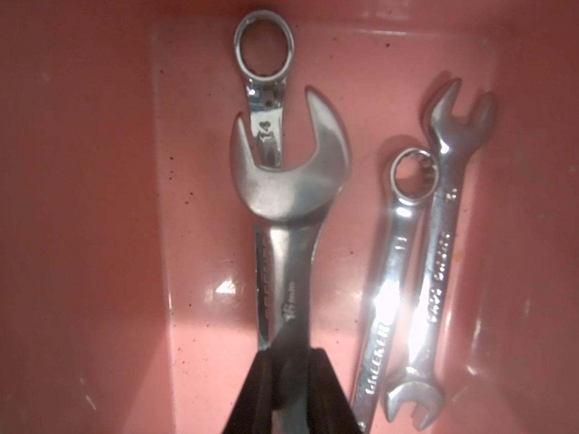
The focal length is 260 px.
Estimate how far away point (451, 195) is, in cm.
11.0
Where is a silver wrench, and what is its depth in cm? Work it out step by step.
Location: (408, 206)
Edges: (354, 393), (419, 148)
Size in the image = √((419 - 354)² + (393 - 148)²) = 253 px
Physical size ≈ 11.4 cm
Depth = focal length × physical size / size in the image = 260 × 11.4 / 253 = 11.7 cm
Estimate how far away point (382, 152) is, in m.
0.107
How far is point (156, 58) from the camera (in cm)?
9.9
